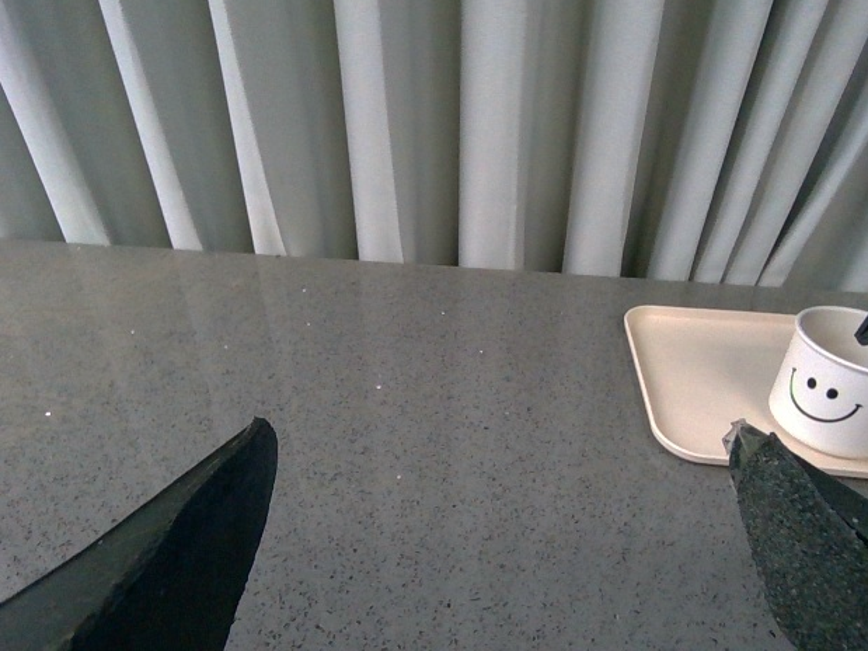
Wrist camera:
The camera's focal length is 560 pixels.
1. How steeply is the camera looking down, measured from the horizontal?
Around 31°
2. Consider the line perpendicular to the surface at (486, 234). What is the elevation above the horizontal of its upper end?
Around 7°
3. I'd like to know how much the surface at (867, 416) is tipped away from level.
Around 85°
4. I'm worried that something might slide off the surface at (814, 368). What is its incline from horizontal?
Around 86°
